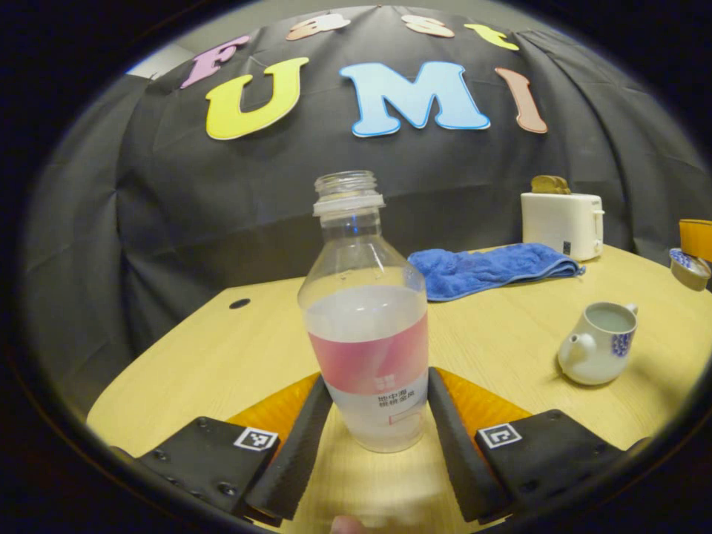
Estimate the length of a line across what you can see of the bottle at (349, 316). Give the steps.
True size ≈ 5.6 cm
Opposite edges: (307, 329), (425, 294)
Size in the image = sqrt((425 - 307)^2 + (329 - 294)^2) = 123 px
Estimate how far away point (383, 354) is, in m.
0.094
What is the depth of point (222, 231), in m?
0.564
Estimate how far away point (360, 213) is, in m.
0.099
